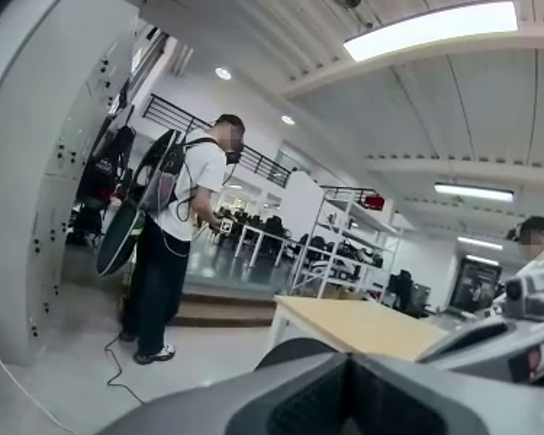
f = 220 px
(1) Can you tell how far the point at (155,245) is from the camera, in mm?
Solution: Roughly 1293 millimeters.
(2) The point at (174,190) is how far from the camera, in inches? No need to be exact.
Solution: Roughly 51 inches.
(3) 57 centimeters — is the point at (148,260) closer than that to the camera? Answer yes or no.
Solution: No.
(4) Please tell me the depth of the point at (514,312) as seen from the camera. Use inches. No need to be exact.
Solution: Roughly 4 inches.
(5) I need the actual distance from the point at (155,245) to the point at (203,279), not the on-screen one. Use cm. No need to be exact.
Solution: Roughly 147 centimeters.
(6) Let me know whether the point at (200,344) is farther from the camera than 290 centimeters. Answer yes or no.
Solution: No.
